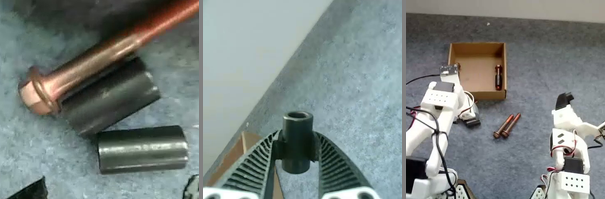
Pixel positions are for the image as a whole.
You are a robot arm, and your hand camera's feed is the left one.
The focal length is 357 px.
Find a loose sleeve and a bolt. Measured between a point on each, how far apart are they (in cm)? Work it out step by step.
Loose sleeve: pixel (141, 149), depth ≈ 14.1 cm
Bolt: pixel (116, 49), depth ≈ 12.9 cm
Offset across the image ≈ 3.8 cm
Depth offset = 14.1 - 12.9 = 1.2 cm
Total distance = √(offset across the image² + depth offset²) = √(3.8² + 1.2²) = 4.0 cm
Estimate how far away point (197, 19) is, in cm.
13.2
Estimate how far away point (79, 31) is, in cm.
13.5
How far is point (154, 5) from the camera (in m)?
0.130
